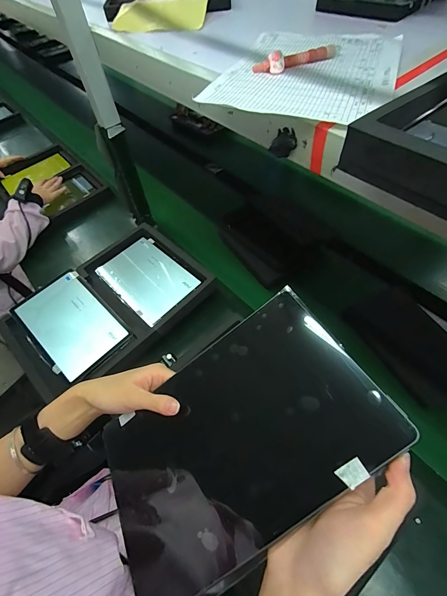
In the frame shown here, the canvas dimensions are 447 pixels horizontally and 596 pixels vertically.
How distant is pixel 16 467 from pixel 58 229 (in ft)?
2.663

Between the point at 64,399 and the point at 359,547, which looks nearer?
the point at 359,547

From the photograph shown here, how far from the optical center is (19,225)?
87.3cm

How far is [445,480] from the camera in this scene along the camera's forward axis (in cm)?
50.9

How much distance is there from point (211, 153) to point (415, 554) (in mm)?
1431

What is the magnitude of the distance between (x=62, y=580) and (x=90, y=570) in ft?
0.069

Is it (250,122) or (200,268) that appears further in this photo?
(200,268)

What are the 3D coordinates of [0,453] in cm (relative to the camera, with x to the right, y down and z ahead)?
(-24.0, 16.7, 31.9)

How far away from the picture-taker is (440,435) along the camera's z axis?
21.67 inches

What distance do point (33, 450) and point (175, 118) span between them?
1.398 metres

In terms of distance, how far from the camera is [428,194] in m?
0.209

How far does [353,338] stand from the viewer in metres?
0.658

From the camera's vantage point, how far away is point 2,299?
1.018 metres

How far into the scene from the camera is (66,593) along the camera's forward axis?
7.29 inches

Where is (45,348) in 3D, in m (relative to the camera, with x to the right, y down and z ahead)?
(-0.386, 0.109, 0.643)

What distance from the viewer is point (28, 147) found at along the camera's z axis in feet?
4.721

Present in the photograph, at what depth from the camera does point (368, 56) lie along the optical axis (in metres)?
0.418

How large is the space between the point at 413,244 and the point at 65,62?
252.4 centimetres

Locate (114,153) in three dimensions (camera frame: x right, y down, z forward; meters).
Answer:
(-0.270, -0.359, 0.736)

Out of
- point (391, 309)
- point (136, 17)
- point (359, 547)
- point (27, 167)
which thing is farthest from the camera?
point (27, 167)

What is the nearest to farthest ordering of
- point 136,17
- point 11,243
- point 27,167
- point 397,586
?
point 397,586 → point 136,17 → point 11,243 → point 27,167

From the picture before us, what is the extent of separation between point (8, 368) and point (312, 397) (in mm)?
1811

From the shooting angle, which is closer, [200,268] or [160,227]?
[200,268]
